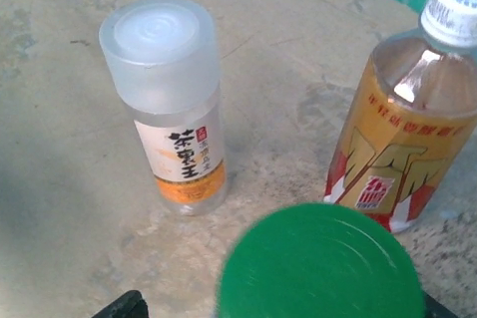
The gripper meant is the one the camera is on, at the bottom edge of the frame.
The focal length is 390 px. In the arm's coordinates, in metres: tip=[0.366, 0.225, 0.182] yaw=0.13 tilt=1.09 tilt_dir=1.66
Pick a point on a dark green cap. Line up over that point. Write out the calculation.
Dark green cap: at (318, 303)
Going straight down, the gripper lands at: (272, 309)
Error right in the image ≈ 0.007 m
Error up in the image ≈ -0.006 m
Image right, in the arm's axes = (cos(yaw), sin(yaw)) = (cos(0.13), sin(0.13)) = (0.992, 0.130)
Image up, in the arm's axes = (-sin(yaw), cos(yaw)) = (-0.130, 0.992)
Move = error right * image right + error up * image up = 0.007 * (0.992, 0.130) + (-0.006) * (-0.130, 0.992) = (0.008, -0.005) m
New position = tip + move = (0.366, 0.225) + (0.008, -0.005) = (0.374, 0.220) m
Distance to move = sqrt(0.008^2 + (-0.005)^2) = 0.009 m
Lined up to begin with (within 0.02 m)? 0.009 < 0.02, so yes
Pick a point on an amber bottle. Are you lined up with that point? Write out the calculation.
Amber bottle: at (406, 139)
Going straight down, the gripper lands at: (272, 309)
Error right in the image ≈ 0.074 m
Error up in the image ≈ 0.103 m
Image right, in the arm's axes = (cos(yaw), sin(yaw)) = (cos(0.13), sin(0.13)) = (0.992, 0.130)
Image up, in the arm's axes = (-sin(yaw), cos(yaw)) = (-0.130, 0.992)
Move = error right * image right + error up * image up = 0.074 * (0.992, 0.130) + 0.103 * (-0.130, 0.992) = (0.060, 0.112) m
New position = tip + move = (0.366, 0.225) + (0.060, 0.112) = (0.426, 0.337) m
Distance to move = sqrt(0.060^2 + 0.112^2) = 0.127 m
Lined up (within 0.02 m)? 0.127 >= 0.02, so no
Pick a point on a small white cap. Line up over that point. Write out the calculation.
Small white cap: at (461, 7)
Going straight down, the gripper lands at: (272, 309)
Error right in the image ≈ 0.079 m
Error up in the image ≈ 0.121 m
Image right, in the arm's axes = (cos(yaw), sin(yaw)) = (cos(0.13), sin(0.13)) = (0.992, 0.130)
Image up, in the arm's axes = (-sin(yaw), cos(yaw)) = (-0.130, 0.992)
Move = error right * image right + error up * image up = 0.079 * (0.992, 0.130) + 0.121 * (-0.130, 0.992) = (0.063, 0.130) m
New position = tip + move = (0.366, 0.225) + (0.063, 0.130) = (0.429, 0.355) m
Distance to move = sqrt(0.063^2 + 0.130^2) = 0.144 m
Lined up to begin with (within 0.02 m)? 0.144 >= 0.02, so no
